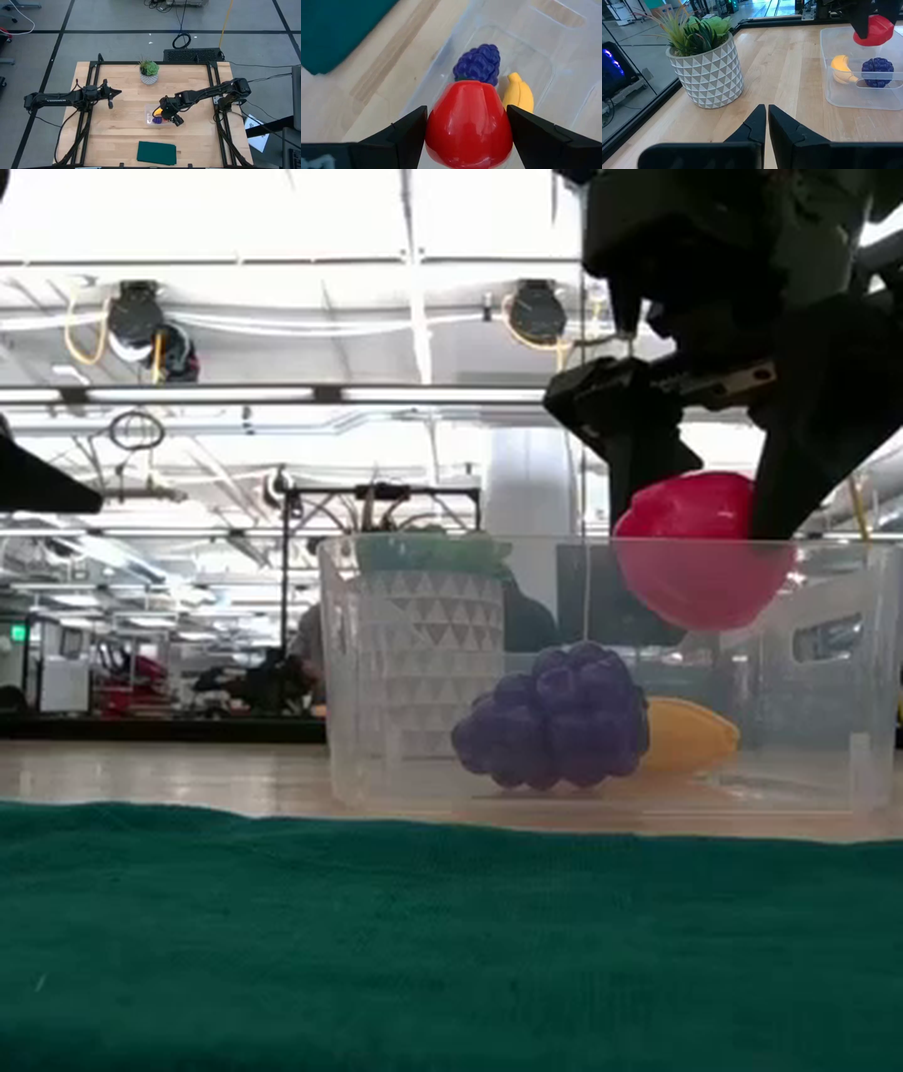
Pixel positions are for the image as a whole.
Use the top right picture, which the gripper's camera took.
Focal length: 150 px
the potted plant at (704, 63)-the point at (834, 155) closer to camera = point at (834, 155)
the point at (708, 101) depth (from camera) (cm) = 31.7
the point at (867, 125) observed depth (cm) = 24.6
estimated depth of the point at (780, 148) (cm) = 7.6
the point at (863, 10) distance from viewpoint (cm) = 26.7
closer: the point at (881, 8) or the point at (814, 15) = point at (881, 8)
the potted plant at (704, 63) → the point at (780, 148) length (cm) = 22.5
